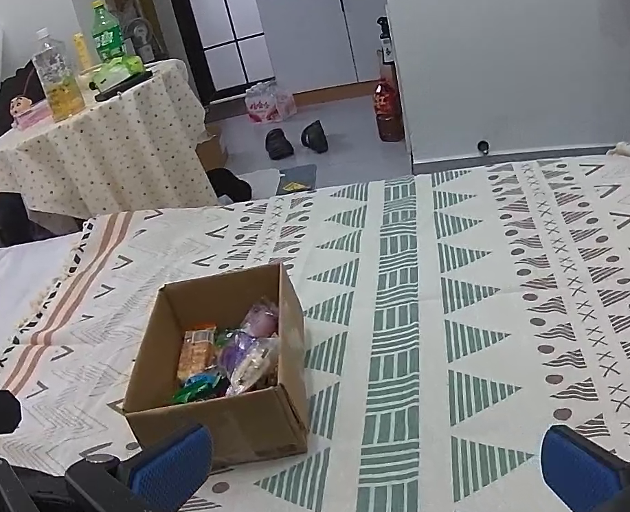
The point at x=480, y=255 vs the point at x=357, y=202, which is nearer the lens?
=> point at x=480, y=255
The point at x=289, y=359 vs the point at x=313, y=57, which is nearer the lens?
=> point at x=289, y=359
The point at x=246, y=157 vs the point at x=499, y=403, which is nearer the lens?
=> point at x=499, y=403
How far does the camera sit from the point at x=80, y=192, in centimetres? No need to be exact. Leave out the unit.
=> 116
